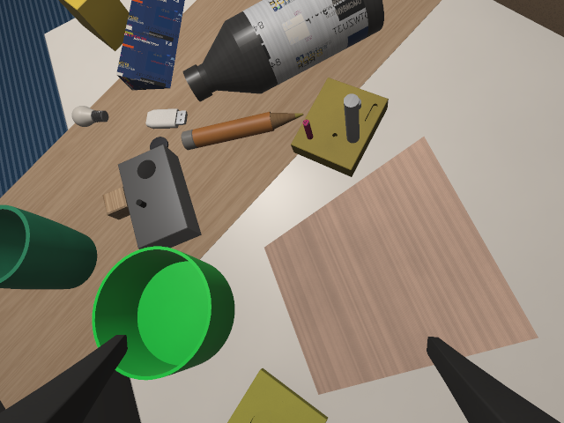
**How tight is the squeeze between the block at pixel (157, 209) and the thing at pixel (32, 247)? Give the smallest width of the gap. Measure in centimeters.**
Roughly 5.3 centimeters.

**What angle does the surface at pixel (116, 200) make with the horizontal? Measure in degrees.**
Roughly 0°.

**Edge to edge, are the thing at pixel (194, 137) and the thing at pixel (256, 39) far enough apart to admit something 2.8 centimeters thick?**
No.

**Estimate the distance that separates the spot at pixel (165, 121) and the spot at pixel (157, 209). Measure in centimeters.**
Roughly 9.9 centimeters.

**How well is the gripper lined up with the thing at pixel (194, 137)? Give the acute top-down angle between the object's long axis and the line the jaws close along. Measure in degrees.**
Roughly 8°.

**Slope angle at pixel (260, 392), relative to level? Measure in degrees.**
Roughly 0°.

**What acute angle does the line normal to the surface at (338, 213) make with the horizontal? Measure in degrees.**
Roughly 54°.

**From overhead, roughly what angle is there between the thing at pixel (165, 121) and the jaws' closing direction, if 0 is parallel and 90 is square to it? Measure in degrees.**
Roughly 4°.

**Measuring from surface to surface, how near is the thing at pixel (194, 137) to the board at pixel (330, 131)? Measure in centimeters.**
Roughly 0.6 centimeters.

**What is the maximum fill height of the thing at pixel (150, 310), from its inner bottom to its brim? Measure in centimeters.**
Roughly 5.5 centimeters.

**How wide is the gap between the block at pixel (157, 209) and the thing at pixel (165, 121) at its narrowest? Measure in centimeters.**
Roughly 3.0 centimeters.

